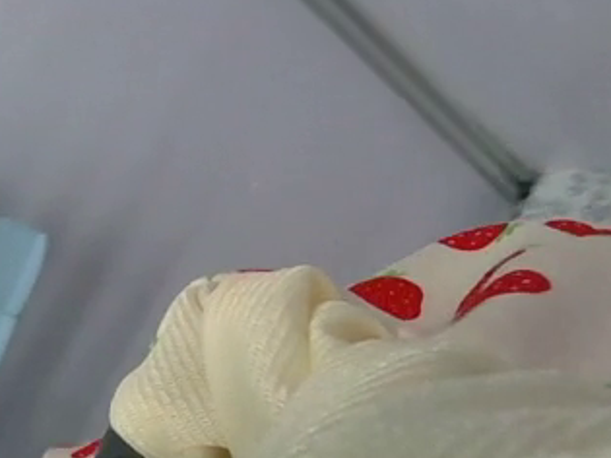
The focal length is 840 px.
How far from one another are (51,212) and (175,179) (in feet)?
0.425

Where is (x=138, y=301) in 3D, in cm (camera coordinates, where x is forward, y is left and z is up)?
(82.3, 16.7, -7.2)

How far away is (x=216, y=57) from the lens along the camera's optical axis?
836 mm

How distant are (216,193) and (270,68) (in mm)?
137

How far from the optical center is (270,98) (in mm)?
874

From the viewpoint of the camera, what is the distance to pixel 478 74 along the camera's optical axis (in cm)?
89.3

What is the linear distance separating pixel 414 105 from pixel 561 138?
15.6cm

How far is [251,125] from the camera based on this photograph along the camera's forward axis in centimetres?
86.6

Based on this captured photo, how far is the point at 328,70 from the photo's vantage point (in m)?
0.906

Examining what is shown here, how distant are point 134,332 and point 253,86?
27.5cm

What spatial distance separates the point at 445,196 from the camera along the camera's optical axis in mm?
1011

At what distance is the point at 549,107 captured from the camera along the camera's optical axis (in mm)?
883

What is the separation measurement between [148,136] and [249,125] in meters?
0.110

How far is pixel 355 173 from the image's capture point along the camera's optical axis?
94.1 cm

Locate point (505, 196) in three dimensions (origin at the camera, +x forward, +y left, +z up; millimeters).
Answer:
(1053, -232, 35)

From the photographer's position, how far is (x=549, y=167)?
100.4 cm

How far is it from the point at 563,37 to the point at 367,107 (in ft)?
0.756

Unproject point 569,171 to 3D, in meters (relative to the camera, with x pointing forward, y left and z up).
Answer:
(0.984, -0.285, 0.060)
